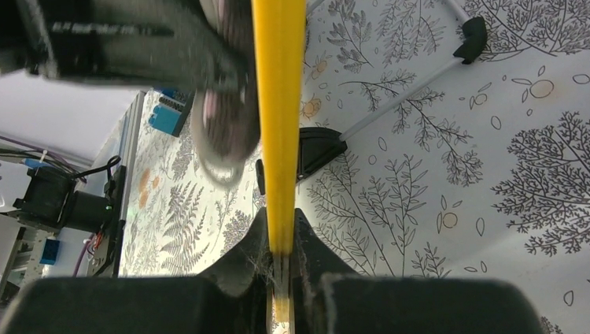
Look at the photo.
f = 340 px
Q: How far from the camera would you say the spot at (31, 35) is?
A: ~135 millimetres.
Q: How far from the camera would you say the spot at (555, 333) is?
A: ~125 millimetres.
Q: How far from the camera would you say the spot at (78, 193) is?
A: ~538 millimetres.
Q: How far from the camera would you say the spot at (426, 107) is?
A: ~198 millimetres.
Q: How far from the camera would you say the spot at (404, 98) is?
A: ~210 millimetres.
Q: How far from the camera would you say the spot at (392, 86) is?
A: ~222 millimetres.
